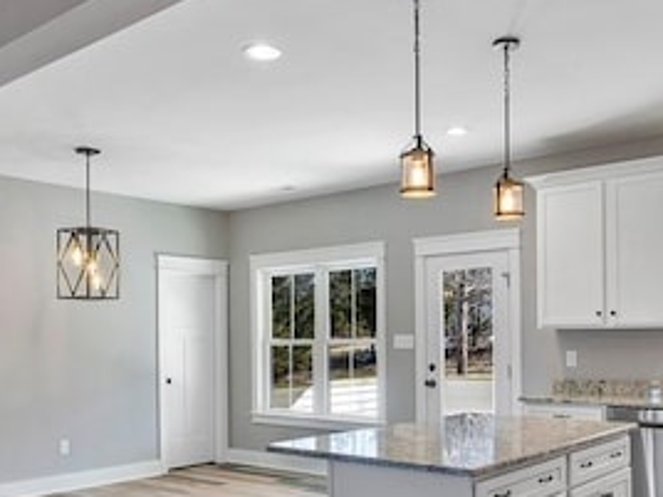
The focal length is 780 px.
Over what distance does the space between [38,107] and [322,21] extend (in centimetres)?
208

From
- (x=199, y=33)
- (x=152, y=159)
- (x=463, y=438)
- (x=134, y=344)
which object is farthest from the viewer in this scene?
(x=134, y=344)

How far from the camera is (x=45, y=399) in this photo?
654cm

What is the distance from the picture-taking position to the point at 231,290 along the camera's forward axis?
8.15 meters

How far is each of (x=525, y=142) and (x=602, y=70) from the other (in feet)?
4.87

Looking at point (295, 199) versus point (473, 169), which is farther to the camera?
point (295, 199)

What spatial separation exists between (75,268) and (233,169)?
1.77 meters

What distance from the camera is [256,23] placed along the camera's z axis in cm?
357

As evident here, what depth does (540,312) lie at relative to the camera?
557 centimetres

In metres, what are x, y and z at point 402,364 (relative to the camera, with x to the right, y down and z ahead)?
(0.62, 1.03, 6.72)

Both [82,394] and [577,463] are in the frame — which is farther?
[82,394]

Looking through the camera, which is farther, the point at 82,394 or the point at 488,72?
the point at 82,394

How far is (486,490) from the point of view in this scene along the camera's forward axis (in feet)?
8.21

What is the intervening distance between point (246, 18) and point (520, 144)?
110 inches

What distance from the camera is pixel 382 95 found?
4541mm

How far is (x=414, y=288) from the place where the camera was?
6679 millimetres

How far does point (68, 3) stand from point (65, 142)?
9.84ft

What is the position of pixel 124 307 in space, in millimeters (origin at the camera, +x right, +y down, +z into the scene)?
(-1902, 569, 7229)

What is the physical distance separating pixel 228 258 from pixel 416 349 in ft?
8.25

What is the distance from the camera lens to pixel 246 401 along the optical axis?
7.81m

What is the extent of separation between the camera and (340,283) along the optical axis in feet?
24.1

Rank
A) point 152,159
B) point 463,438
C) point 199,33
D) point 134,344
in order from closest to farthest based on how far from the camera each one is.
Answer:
point 463,438 < point 199,33 < point 152,159 < point 134,344

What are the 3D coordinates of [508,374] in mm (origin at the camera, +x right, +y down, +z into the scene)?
(1394, 1001, 6018)
